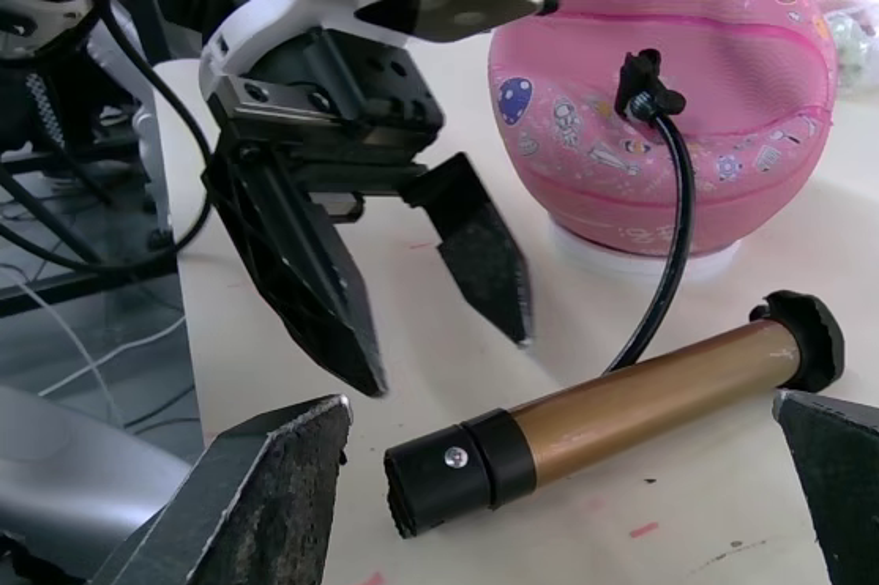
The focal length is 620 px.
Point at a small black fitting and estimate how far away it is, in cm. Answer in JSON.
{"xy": [808, 319], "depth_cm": 25.6}
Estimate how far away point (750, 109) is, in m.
0.277
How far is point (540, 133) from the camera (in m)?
0.302
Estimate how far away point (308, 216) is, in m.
0.172
